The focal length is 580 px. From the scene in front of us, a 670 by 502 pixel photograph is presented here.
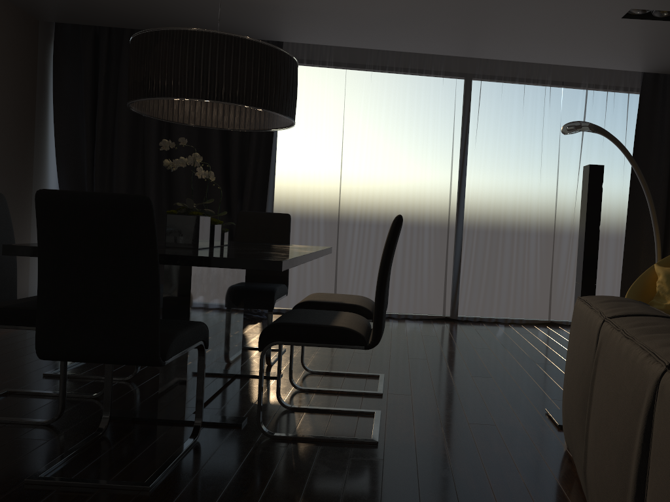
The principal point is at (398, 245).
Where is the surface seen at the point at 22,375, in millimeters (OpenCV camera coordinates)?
(-2013, 698, 3083)

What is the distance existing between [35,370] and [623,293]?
4.83 m

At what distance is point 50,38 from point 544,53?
4367mm

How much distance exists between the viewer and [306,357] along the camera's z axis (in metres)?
3.87

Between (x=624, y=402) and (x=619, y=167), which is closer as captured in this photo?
(x=624, y=402)

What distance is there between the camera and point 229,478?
2009 mm

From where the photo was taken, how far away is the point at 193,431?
235 centimetres

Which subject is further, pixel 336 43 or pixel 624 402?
pixel 336 43

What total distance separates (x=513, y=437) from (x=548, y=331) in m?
3.09

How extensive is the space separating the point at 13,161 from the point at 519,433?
14.7ft

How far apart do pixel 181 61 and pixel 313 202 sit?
3184 millimetres

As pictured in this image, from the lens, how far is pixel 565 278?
586cm

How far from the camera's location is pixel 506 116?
5.77 m

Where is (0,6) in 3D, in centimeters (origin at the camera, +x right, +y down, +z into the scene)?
(-303, -183, 439)

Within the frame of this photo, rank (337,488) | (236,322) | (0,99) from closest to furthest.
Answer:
(337,488) < (236,322) < (0,99)

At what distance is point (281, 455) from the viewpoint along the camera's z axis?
2.23 metres

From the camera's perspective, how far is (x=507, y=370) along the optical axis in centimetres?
385

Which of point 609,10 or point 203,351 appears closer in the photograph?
point 203,351

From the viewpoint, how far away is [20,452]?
212 cm

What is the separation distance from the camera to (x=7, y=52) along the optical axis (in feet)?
14.8

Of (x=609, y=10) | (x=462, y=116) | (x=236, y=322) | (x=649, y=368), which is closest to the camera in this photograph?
(x=649, y=368)

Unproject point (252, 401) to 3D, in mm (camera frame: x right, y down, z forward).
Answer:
(-729, 780, 2881)

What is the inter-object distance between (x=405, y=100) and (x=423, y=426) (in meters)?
3.81
